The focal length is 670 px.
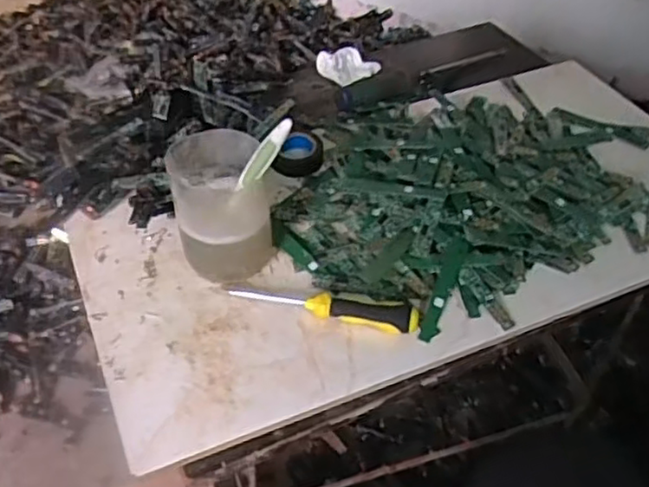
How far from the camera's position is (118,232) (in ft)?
1.841

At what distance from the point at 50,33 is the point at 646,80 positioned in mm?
1210

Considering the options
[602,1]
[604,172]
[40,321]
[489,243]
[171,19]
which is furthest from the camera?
[171,19]

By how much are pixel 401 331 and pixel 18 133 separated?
1.022 metres

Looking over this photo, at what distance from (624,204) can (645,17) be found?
792 mm

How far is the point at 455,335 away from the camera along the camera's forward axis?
51.1cm

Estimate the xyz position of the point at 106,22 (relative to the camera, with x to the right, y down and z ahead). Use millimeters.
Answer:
(-487, -494, 1466)

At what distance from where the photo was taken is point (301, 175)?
618 millimetres

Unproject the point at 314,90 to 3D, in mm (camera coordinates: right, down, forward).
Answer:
(-11, -168, 734)

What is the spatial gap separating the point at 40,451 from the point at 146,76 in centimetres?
81.7

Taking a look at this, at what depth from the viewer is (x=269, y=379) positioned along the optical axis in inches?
18.62

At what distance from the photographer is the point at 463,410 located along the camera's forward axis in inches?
36.62

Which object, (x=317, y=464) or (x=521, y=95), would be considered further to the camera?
(x=317, y=464)

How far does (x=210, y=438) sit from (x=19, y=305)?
0.668 meters

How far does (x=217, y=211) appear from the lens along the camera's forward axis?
0.493m

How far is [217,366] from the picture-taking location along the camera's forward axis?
1.579 feet

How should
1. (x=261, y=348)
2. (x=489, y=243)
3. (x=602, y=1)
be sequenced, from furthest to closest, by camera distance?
(x=602, y=1) > (x=489, y=243) > (x=261, y=348)

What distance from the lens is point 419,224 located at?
54.7 centimetres

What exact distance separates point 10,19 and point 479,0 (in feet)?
3.307

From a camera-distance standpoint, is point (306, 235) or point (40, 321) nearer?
point (306, 235)

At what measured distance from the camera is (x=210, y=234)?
0.493m

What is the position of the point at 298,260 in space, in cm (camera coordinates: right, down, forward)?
(-2.2, 1.4, 54.8)

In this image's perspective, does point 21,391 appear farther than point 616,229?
Yes
